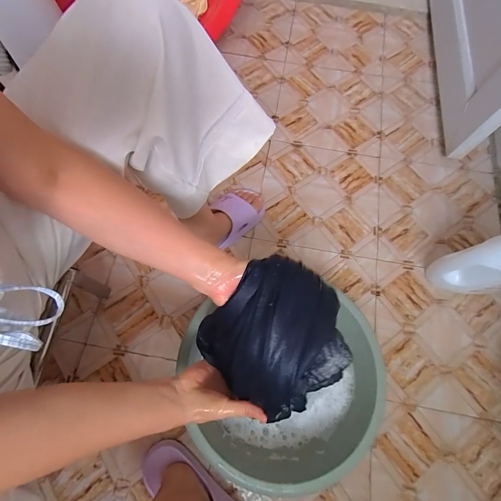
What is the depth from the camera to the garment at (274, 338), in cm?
38.1
